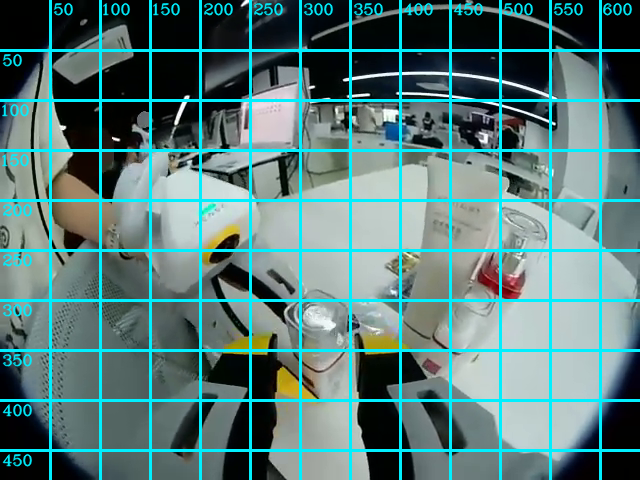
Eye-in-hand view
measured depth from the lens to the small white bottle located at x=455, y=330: 11 cm
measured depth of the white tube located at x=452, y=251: 13 cm
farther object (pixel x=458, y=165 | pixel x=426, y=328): pixel x=426, y=328
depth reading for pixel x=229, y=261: 15 cm
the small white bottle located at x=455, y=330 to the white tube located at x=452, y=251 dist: 6 cm
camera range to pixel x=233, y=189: 10 cm
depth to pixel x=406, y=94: 398 cm
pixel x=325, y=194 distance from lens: 64 cm
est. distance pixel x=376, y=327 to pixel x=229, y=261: 18 cm
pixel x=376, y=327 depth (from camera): 23 cm
